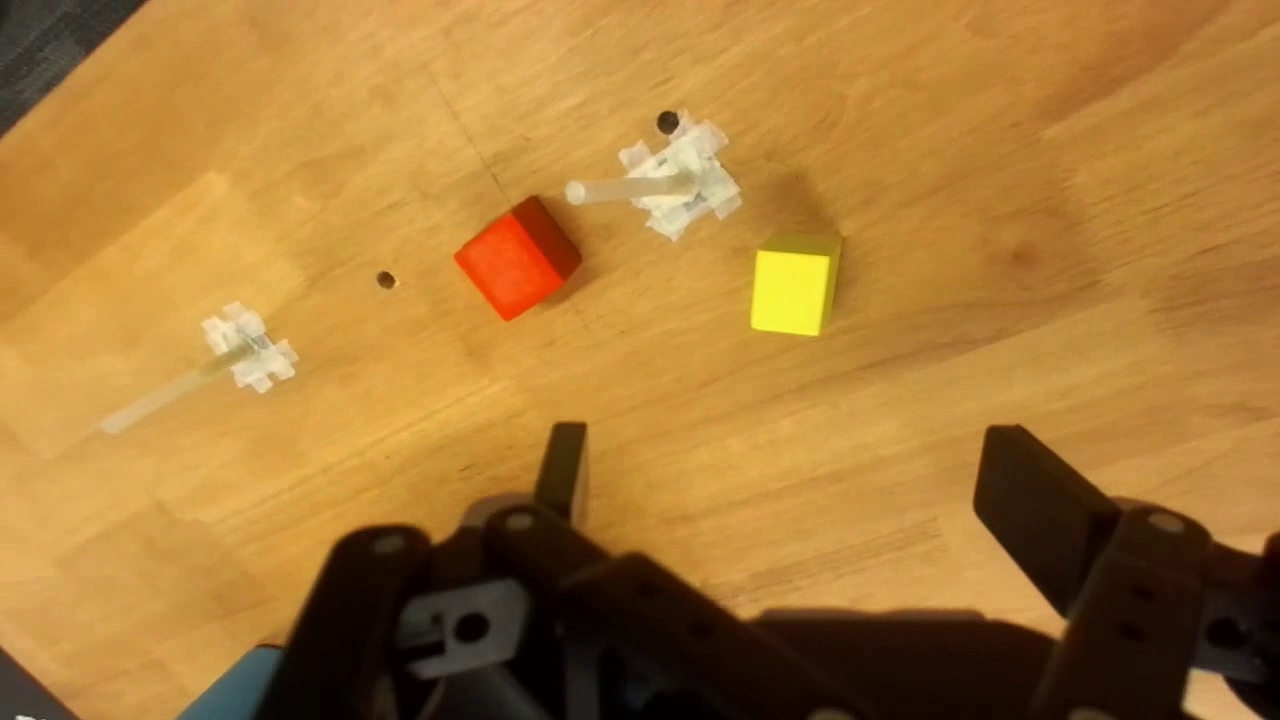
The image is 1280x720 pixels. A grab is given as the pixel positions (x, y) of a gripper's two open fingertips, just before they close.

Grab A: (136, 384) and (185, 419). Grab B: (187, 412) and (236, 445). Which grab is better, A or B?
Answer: A

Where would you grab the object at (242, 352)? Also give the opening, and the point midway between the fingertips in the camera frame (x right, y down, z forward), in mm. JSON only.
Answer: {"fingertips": [[133, 382], [185, 422]], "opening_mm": 28, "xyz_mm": [-221, 17, 336]}

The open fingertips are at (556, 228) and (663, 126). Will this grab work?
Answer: Yes

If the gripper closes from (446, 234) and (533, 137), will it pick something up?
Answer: No

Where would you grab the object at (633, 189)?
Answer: [[574, 243], [672, 139]]

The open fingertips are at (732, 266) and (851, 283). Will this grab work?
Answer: Yes

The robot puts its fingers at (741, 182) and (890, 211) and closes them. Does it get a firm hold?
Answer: No

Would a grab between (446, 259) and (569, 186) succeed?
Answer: Yes

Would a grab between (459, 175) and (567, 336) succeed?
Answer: Yes

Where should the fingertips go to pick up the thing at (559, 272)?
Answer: [[488, 170], [551, 330]]

